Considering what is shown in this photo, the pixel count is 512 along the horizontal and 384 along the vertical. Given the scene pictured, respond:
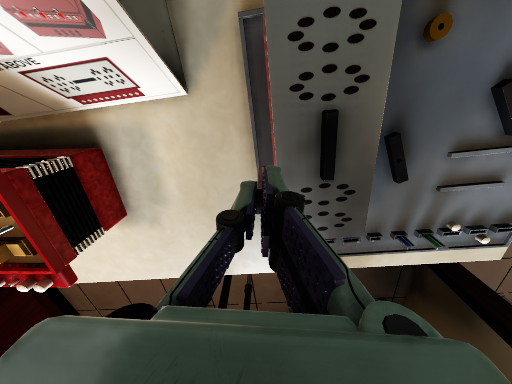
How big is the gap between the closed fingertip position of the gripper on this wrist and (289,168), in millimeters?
113

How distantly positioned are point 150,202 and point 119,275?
0.250m

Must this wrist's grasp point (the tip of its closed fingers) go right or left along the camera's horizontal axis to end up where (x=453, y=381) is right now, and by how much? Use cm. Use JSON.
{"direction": "right", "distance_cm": 2.8}

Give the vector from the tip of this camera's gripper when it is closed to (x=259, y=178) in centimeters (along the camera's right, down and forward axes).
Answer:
(0.0, -1.7, 1.1)

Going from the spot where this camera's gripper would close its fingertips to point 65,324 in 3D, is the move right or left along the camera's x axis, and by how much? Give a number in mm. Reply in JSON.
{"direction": "left", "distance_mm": 37}

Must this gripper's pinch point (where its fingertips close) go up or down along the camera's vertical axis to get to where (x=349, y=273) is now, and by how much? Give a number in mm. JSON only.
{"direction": "down", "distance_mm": 17}

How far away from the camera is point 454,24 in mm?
226

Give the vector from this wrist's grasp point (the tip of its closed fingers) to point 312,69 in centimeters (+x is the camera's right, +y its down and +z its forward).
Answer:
(5.5, -13.1, 5.4)

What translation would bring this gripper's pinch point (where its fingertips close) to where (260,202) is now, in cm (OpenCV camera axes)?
(0.1, 0.1, -0.2)

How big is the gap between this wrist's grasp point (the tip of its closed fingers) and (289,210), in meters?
0.053

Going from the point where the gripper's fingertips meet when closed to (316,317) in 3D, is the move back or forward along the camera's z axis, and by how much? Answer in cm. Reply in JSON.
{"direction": "back", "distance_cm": 9.0}

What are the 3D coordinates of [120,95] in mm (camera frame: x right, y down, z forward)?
(-196, -139, 262)

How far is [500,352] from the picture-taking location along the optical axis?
0.939 metres

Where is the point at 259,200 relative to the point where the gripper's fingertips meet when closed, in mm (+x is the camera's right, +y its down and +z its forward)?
(0, -1, -3)

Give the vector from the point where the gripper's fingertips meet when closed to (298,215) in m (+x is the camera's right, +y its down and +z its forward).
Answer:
(0.015, 0.003, -0.055)

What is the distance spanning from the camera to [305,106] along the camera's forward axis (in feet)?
0.653

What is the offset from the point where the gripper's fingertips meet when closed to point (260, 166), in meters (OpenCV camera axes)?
(0.002, -0.030, 0.038)

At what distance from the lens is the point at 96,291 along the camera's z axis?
172.5cm

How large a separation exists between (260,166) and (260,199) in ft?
0.164
